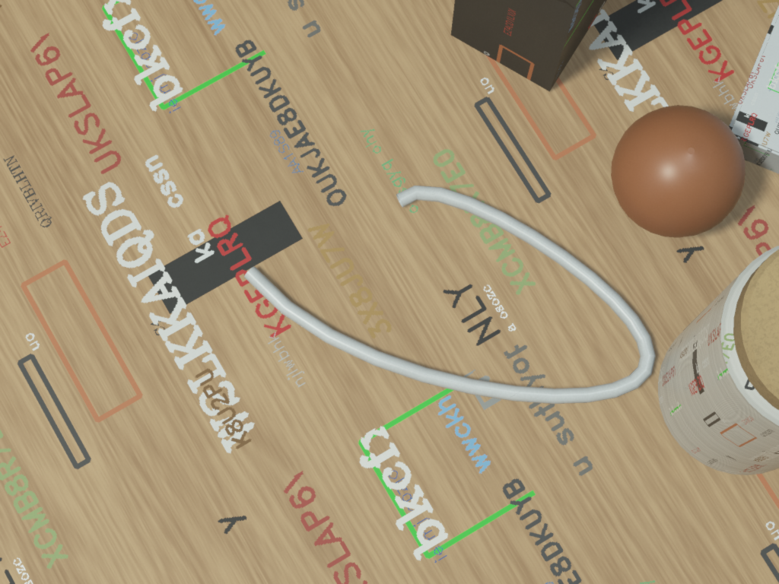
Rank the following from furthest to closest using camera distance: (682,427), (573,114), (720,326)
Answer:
(573,114) > (682,427) > (720,326)

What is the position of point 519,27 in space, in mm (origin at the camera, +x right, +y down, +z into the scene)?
(55, -112, 636)

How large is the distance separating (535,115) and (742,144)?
93mm

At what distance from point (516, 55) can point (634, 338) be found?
0.446ft

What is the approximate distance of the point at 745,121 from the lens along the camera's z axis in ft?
2.153

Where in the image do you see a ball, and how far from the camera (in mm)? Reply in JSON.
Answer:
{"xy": [678, 171], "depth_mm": 615}

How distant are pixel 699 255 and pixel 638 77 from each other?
87 mm

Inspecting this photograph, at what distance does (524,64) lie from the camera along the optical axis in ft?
2.192

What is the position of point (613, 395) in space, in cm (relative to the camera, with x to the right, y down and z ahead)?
(9.7, 4.4, 64.4)

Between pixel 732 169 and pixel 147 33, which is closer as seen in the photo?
pixel 732 169

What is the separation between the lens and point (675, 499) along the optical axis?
0.640 m

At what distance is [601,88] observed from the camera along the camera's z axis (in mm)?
682

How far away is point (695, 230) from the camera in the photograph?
63.3cm

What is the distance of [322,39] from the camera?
2.252ft

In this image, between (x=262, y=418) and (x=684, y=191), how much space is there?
0.203 metres

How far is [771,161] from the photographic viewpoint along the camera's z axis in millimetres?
663

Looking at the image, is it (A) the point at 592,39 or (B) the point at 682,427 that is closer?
(B) the point at 682,427

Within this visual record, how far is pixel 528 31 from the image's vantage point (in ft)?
2.082
